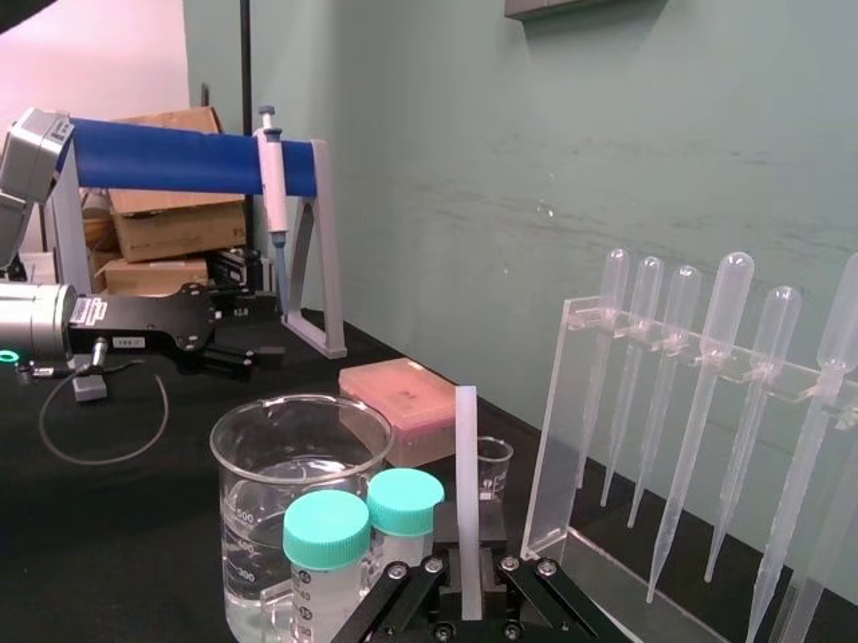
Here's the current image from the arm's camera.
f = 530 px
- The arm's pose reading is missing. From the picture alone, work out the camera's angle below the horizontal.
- 17°
